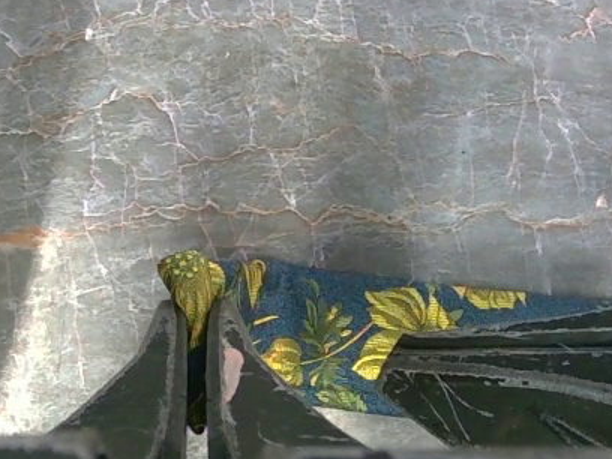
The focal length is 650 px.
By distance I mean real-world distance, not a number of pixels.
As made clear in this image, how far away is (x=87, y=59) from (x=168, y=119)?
31 mm

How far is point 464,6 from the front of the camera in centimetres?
22.2

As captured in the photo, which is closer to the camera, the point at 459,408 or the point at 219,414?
the point at 219,414

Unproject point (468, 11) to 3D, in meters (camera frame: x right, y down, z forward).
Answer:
(0.052, -0.071, 0.222)

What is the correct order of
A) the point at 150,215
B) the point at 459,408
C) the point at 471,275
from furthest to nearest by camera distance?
the point at 471,275 → the point at 150,215 → the point at 459,408

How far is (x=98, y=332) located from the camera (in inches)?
7.40

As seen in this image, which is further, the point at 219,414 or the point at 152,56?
the point at 152,56

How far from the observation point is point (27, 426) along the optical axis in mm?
182

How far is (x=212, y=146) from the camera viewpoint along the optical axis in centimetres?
19.9

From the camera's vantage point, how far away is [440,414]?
0.486 ft

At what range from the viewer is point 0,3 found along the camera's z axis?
185 mm

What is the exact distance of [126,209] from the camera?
0.192 metres

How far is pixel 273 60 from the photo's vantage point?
0.674 feet

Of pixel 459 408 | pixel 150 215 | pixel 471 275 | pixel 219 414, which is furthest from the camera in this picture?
pixel 471 275

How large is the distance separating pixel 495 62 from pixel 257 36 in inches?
3.11

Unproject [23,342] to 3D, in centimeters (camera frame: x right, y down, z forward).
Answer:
(-8.4, 3.4, 18.2)

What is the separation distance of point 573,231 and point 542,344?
0.341 feet

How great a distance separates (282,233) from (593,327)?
0.096 m

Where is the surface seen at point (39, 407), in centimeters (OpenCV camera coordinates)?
(-7.9, 5.3, 18.3)

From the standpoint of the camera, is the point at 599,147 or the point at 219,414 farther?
the point at 599,147

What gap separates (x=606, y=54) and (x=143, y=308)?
6.87 inches

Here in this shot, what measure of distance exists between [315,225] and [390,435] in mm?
70

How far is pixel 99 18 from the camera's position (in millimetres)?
193
